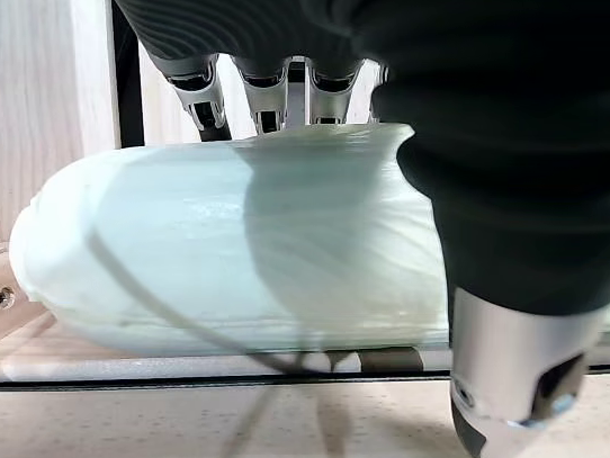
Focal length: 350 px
distance from camera to the point at (x=204, y=298)? In inches, please. Roughly is fine. 4
What's the spatial distance between the point at (x=191, y=352) and the point at (x=171, y=27)? In inches, please. Roughly is fine. 3
Is distance camera to the point at (x=83, y=219) smaller than 7in? Yep
Tell me the distance between the camera and the point at (x=603, y=455). In inches, please. Roughly is fine. 3
